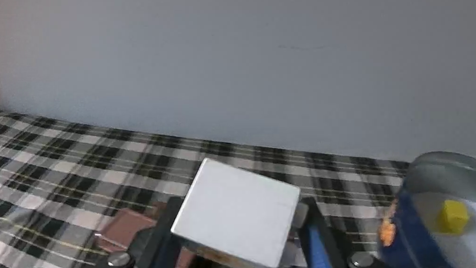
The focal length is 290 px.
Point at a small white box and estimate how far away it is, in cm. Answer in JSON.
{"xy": [238, 217], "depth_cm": 9.4}
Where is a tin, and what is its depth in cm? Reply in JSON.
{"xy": [414, 243], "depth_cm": 17.2}
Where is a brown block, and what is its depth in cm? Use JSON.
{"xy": [123, 229], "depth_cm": 20.1}
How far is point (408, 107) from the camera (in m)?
0.37
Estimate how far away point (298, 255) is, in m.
0.23
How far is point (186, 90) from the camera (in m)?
0.37
